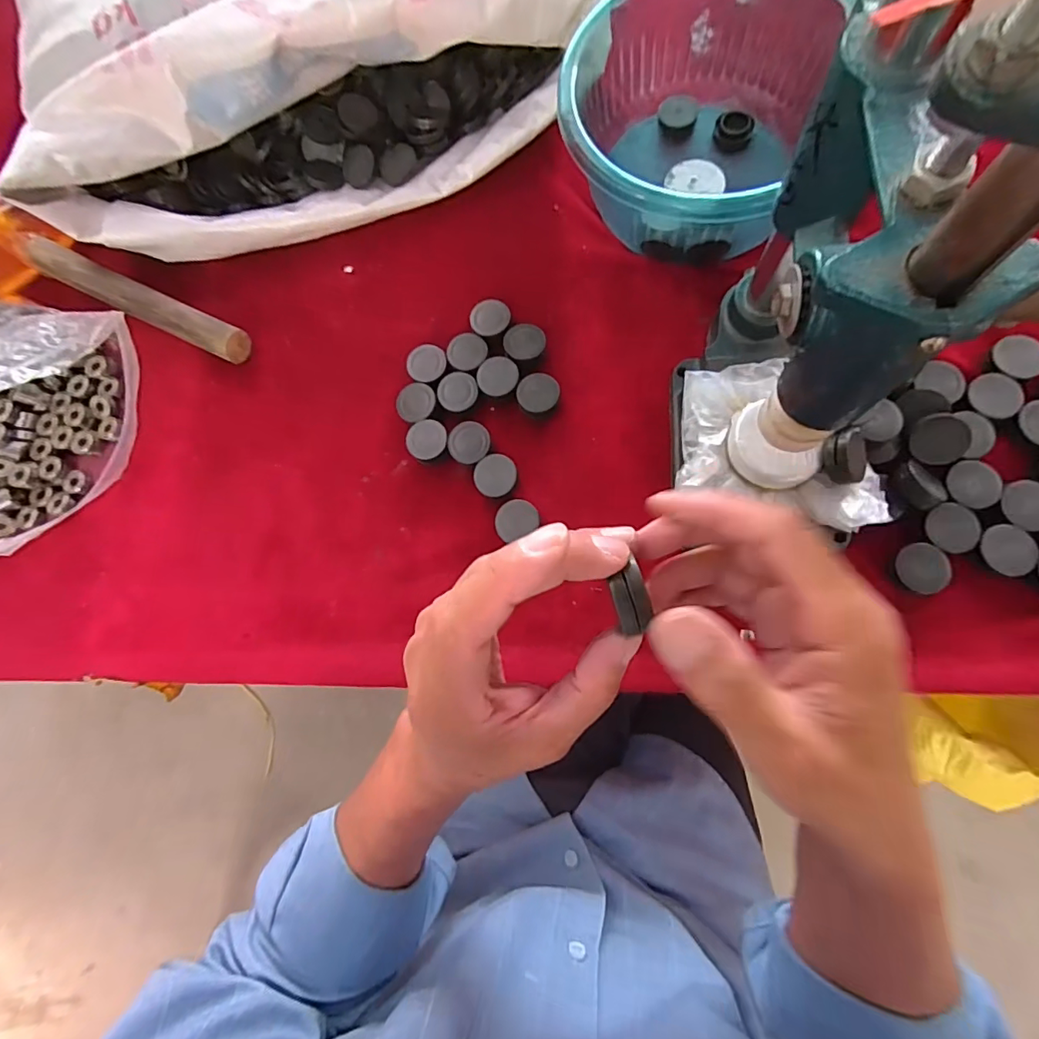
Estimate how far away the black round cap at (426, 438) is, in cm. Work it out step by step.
Opposite edges: (426, 419), (426, 462)
Physical span ≈ 3.4 cm
Apparent span = 462 - 419 = 43 px
Focal length ≈ 510 px
Depth = focal length × physical span / apparent span = 510 × 3.4 / 43 = 40.3 cm
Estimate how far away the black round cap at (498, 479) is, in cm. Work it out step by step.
Opposite edges: (495, 453), (495, 499)
Physical span ≈ 3.5 cm
Apparent span = 499 - 453 = 46 px
Depth = focal length × physical span / apparent span = 510 × 3.5 / 46 = 38.8 cm
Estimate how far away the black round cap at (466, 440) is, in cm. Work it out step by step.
Opposite edges: (469, 420), (469, 465)
Physical span ≈ 3.5 cm
Apparent span = 465 - 420 = 45 px
Depth = focal length × physical span / apparent span = 510 × 3.5 / 45 = 39.7 cm
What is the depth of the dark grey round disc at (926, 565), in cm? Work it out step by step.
Opposite edges: (893, 569), (952, 569)
Physical span ≈ 3.9 cm
Apparent span = 952 - 893 = 59 px
Depth = focal length × physical span / apparent span = 510 × 3.9 / 59 = 33.7 cm
